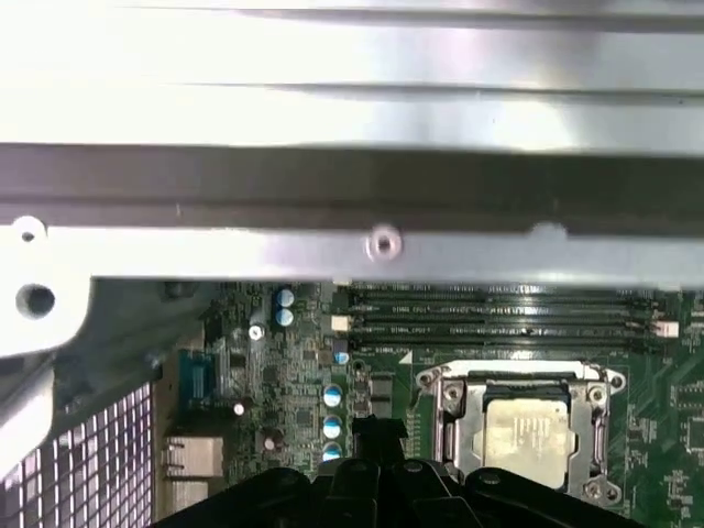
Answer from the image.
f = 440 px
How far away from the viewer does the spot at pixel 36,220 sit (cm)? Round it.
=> 6 centimetres
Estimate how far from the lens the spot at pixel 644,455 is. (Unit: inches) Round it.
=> 8 inches
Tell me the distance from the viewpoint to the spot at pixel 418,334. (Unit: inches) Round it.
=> 8 inches
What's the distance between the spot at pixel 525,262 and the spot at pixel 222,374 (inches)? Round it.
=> 7 inches
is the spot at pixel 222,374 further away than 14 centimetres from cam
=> yes
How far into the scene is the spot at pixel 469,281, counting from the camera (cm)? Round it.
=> 6 centimetres
